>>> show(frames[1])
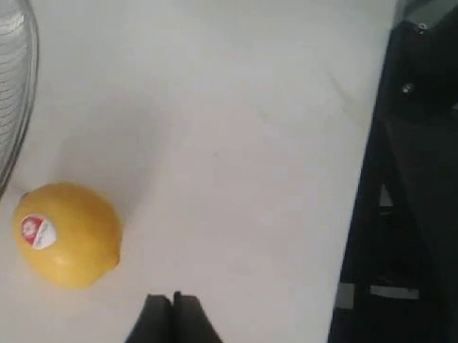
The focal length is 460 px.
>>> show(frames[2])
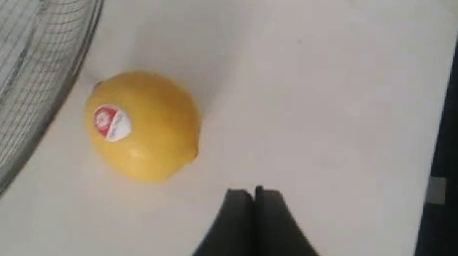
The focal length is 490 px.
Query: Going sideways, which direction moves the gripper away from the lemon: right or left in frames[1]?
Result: Right.
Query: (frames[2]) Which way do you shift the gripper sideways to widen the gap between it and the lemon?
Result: Right.
